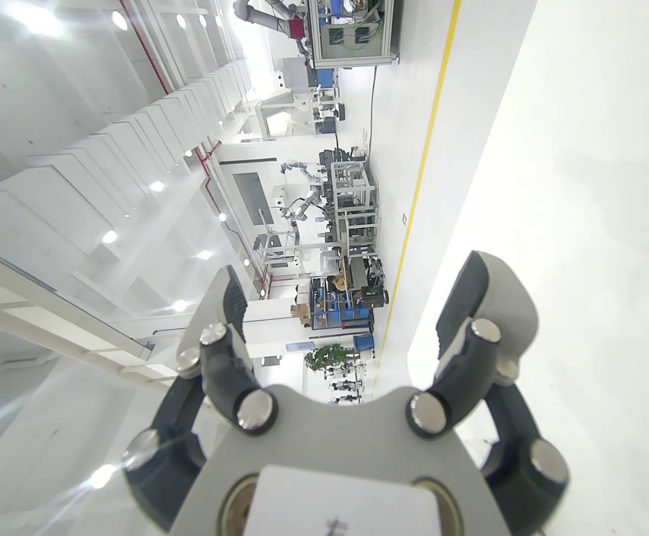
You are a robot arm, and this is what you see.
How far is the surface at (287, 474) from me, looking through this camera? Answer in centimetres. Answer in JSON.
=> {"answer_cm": 4.6}
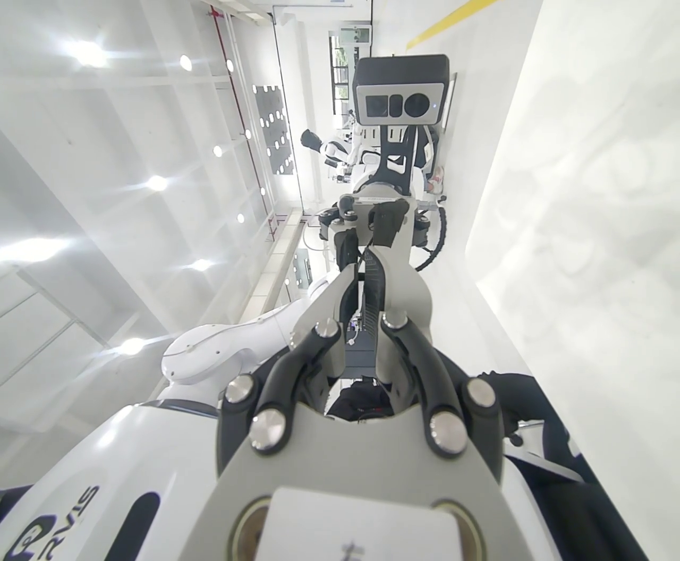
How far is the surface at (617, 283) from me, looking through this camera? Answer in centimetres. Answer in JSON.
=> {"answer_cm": 23.2}
